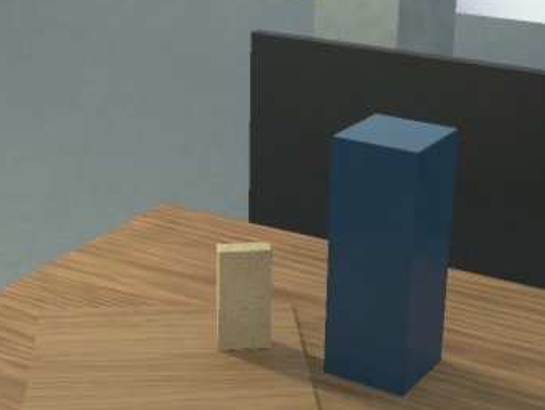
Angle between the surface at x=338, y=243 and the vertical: 0°
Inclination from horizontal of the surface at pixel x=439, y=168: 90°
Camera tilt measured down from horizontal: 21°
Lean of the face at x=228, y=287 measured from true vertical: 0°
